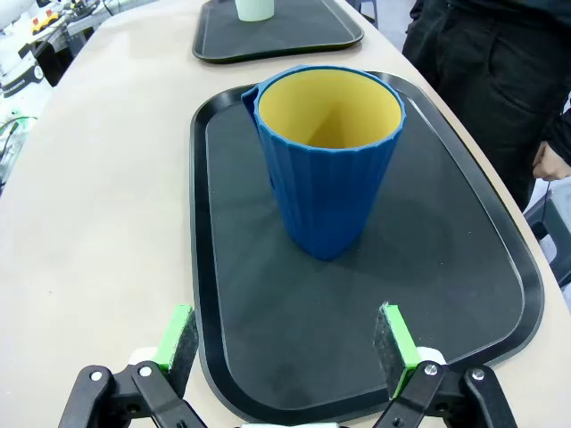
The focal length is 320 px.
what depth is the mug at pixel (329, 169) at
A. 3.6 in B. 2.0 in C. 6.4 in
C.
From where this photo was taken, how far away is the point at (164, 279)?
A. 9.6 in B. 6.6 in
A.
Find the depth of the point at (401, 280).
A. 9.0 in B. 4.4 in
A.
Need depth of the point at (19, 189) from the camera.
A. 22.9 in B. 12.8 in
B.
